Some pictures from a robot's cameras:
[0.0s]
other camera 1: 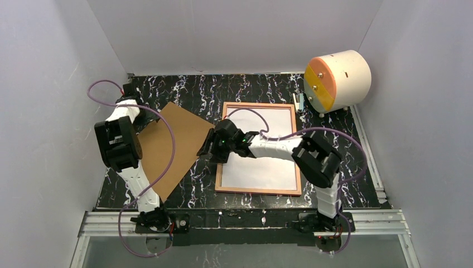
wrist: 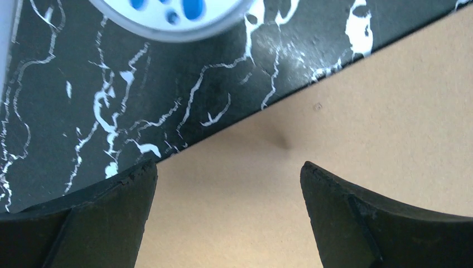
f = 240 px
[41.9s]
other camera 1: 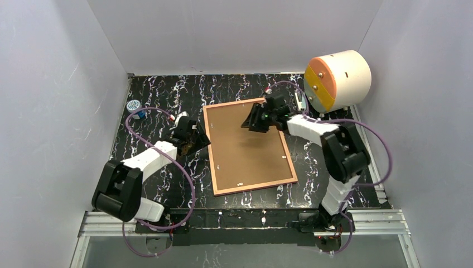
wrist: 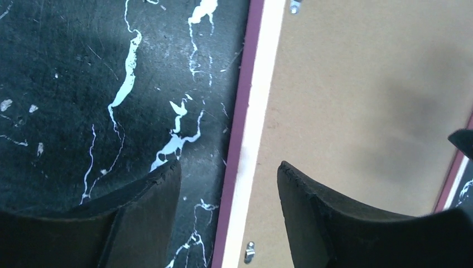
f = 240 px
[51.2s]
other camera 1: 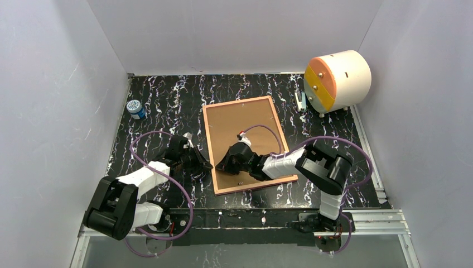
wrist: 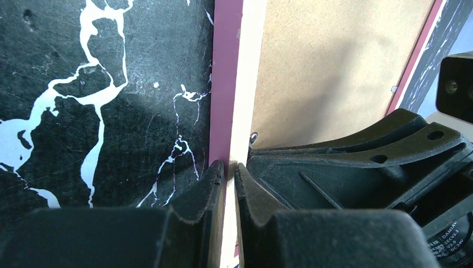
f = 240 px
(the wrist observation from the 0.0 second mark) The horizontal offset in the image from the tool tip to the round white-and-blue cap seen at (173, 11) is 1.6 centimeters left.
